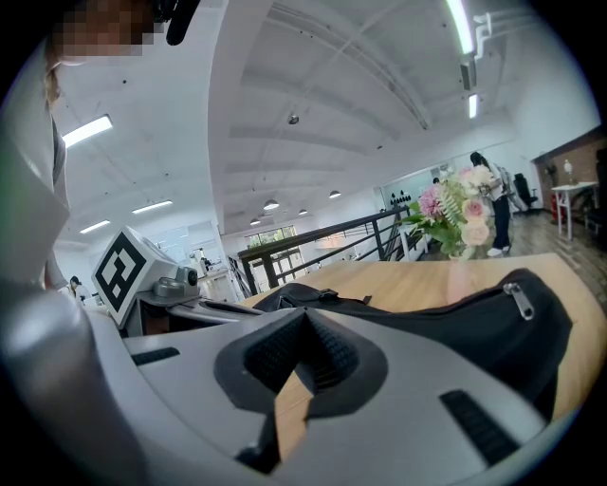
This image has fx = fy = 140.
**Question:** depth from camera for the surface at (252, 146)
**Answer:** Approximately 3.23 metres

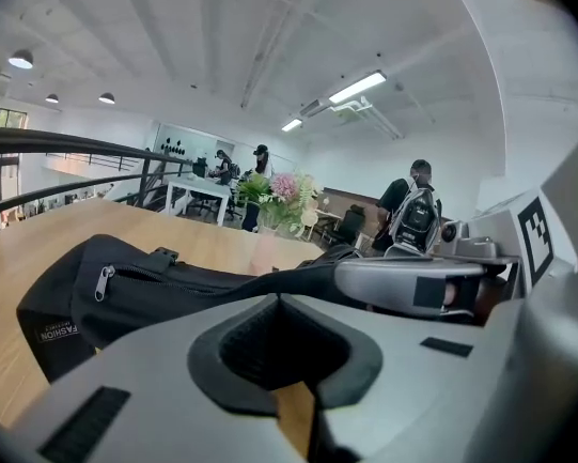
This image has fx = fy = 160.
**Question:** depth from camera for the surface at (140, 112)
**Answer:** Approximately 2.99 metres

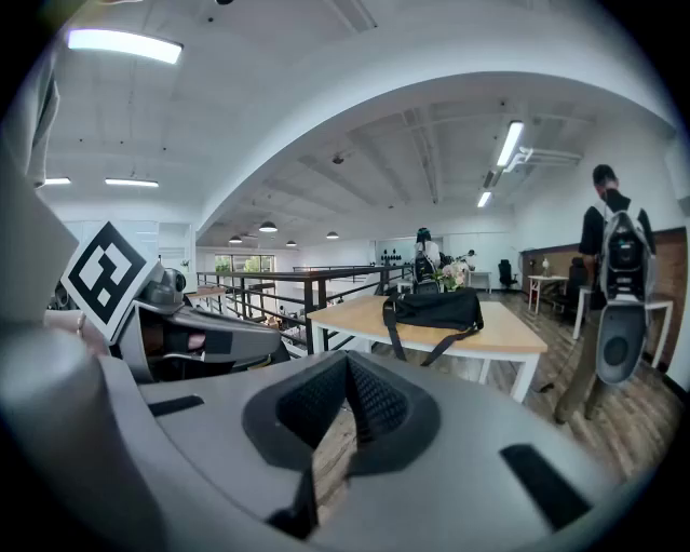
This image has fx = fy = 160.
**Question:** depth from camera for the surface at (226, 333)
**Answer:** Approximately 0.10 metres

